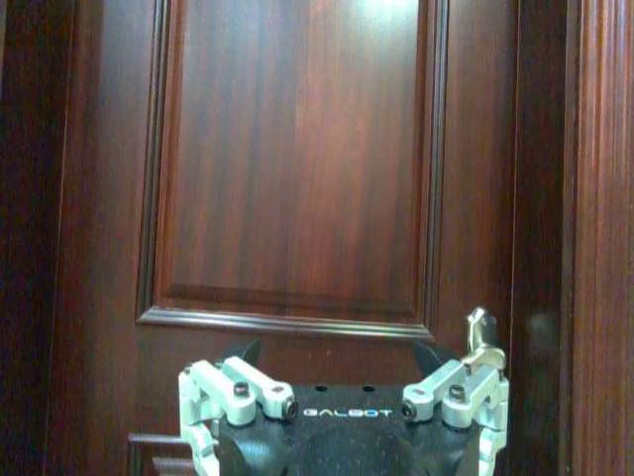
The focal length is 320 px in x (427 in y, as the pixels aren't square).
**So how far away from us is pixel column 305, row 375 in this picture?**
505mm.

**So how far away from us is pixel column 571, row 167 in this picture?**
433mm.

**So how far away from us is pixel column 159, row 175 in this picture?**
520mm.

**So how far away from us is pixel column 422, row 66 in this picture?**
541mm.

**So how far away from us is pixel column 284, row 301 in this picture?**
521mm.

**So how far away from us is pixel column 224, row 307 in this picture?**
520mm.

